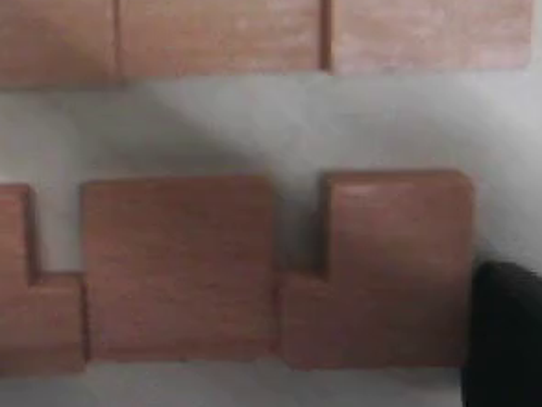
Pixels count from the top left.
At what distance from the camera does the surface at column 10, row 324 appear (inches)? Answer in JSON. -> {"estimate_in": 4.5}
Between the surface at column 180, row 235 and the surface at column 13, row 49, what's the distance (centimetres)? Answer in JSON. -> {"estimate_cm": 3.1}
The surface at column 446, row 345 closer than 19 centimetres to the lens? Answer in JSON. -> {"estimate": true}
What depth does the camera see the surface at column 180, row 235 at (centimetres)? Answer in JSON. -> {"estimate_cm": 11.6}
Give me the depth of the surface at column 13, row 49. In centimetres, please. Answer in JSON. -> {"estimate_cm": 10.7}
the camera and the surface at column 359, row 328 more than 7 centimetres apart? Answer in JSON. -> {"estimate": true}
